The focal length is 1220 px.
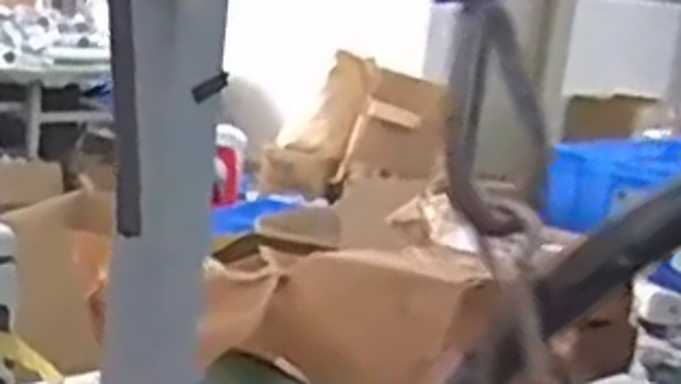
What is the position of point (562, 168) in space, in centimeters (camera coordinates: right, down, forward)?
(40.8, -4.4, 233.4)

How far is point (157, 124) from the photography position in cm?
51.5

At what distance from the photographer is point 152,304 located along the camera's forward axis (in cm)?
53.3

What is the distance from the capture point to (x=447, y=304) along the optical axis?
1422mm

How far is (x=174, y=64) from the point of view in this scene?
1.634 feet

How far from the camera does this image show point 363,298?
1476 mm

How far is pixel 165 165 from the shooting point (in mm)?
519

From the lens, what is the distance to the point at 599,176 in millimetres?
2310

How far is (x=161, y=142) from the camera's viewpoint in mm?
518

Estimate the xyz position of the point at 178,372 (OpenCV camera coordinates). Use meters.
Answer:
(-0.072, 0.080, 0.534)

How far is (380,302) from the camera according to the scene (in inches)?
57.79

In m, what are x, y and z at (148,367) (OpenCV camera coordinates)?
(-0.085, 0.078, 0.532)
